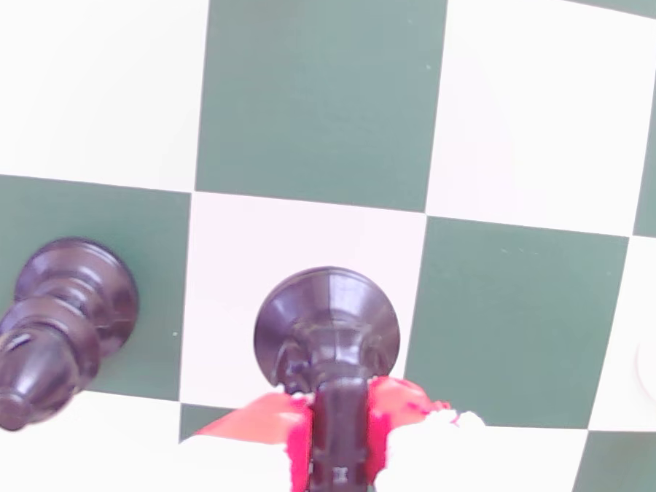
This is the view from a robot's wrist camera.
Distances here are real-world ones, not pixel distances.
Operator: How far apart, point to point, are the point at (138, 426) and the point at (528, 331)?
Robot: About 69 millimeters.
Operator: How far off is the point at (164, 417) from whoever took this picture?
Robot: Around 150 millimeters.
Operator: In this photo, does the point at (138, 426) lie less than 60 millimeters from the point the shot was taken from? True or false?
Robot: false
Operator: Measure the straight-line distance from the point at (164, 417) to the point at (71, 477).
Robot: Estimated: 22 millimeters.
